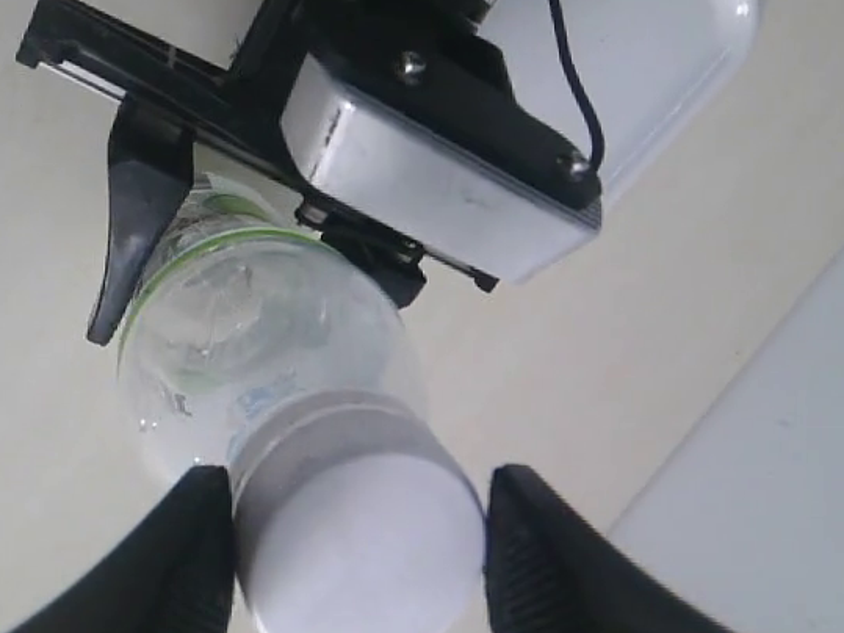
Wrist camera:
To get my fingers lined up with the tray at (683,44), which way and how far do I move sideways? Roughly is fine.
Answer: Looks like 7 in right.
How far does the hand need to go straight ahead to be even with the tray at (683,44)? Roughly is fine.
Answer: Looks like 13 in.
